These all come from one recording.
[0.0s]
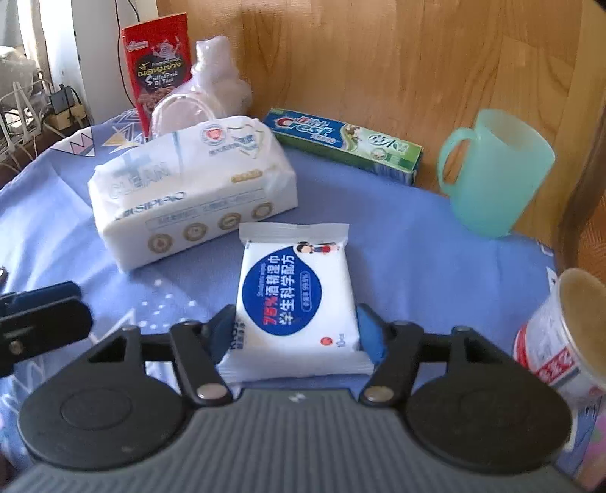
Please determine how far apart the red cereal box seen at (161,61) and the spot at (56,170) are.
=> 0.253 meters.
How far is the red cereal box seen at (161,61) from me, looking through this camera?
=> 0.289 meters.
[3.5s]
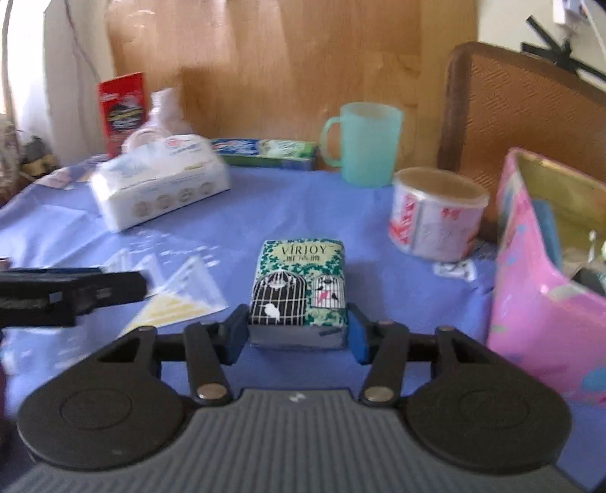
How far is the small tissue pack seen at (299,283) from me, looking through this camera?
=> 0.142 meters.
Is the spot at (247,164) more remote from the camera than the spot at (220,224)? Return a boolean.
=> True
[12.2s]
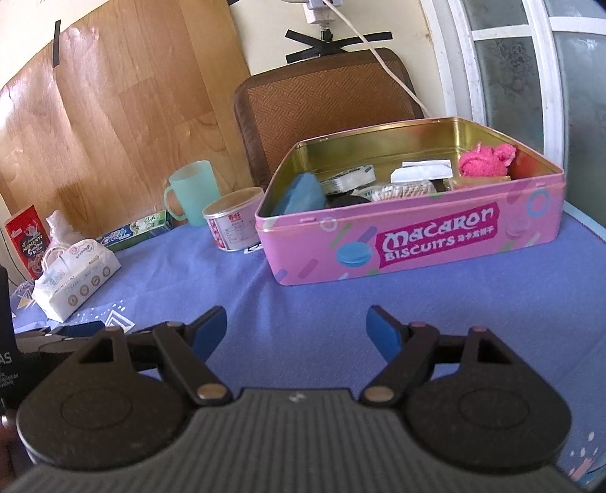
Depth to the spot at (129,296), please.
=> 0.334 meters.
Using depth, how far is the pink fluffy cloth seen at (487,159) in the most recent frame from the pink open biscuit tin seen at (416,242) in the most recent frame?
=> 0.183 meters.
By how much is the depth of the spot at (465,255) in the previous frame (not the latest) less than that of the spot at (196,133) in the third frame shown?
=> 0.304 meters.
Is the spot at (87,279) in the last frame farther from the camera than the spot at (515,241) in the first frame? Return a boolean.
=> True
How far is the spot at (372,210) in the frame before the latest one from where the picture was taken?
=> 0.292 meters.
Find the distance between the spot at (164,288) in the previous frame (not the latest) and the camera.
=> 0.198 meters.
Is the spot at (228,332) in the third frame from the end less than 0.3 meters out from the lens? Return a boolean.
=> True
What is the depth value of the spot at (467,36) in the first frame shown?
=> 0.199 meters.
